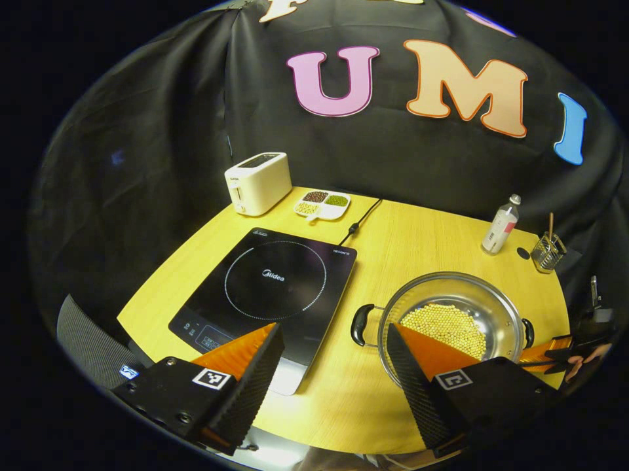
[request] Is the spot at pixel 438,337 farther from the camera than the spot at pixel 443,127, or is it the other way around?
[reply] the spot at pixel 443,127
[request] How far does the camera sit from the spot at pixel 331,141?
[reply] approx. 0.578 m
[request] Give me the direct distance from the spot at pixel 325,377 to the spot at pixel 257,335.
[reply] approx. 0.205 m
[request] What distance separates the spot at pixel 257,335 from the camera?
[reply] approx. 0.120 m
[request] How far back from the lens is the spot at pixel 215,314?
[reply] approx. 0.300 m
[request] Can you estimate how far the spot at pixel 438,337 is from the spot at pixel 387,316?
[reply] approx. 0.116 m
